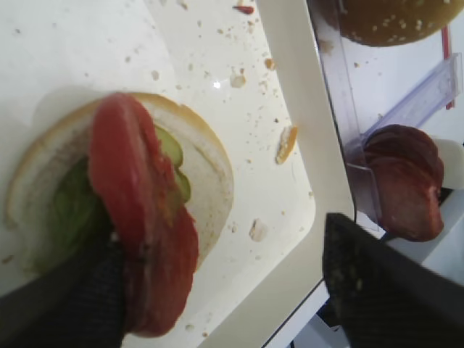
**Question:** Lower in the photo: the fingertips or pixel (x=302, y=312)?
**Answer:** pixel (x=302, y=312)

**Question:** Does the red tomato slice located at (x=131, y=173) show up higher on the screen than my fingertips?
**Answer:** yes

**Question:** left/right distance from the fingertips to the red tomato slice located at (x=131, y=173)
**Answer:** left by 2.9 centimeters

